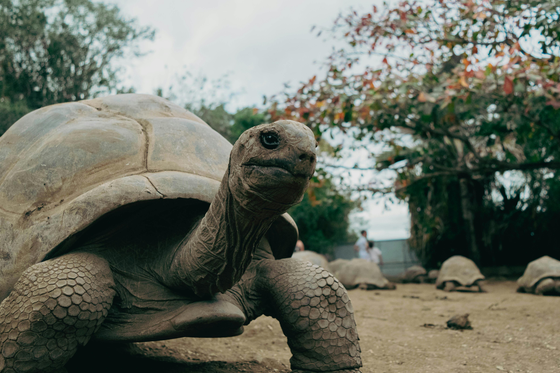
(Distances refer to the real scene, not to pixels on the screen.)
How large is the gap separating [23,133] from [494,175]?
917 centimetres

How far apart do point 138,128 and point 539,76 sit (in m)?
3.91

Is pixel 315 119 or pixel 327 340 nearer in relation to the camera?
pixel 327 340

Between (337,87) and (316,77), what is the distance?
1.11ft

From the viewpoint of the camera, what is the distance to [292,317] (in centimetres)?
193

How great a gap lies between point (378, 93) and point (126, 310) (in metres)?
4.23

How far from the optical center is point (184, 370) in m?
2.27

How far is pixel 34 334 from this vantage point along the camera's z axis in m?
1.61

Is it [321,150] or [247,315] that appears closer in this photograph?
[247,315]

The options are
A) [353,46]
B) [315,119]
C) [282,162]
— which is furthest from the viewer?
[353,46]

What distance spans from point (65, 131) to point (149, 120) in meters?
0.38

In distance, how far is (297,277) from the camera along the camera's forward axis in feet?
6.49

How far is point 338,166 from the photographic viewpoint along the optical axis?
23.7 ft

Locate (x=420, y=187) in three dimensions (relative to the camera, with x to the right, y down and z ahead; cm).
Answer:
(292, 2, 971)

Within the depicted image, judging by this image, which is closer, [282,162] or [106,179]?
[282,162]

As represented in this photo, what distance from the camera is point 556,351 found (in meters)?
2.79

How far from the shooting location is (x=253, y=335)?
11.3ft

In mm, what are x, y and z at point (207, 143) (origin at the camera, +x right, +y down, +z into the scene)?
(-355, -212, 2347)

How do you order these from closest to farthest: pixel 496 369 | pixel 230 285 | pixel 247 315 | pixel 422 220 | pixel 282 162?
pixel 282 162
pixel 230 285
pixel 247 315
pixel 496 369
pixel 422 220

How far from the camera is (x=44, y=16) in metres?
14.6

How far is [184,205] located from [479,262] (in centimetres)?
892

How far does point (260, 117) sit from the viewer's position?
18359 millimetres

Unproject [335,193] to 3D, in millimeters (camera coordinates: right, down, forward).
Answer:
(969, 120, 8158)
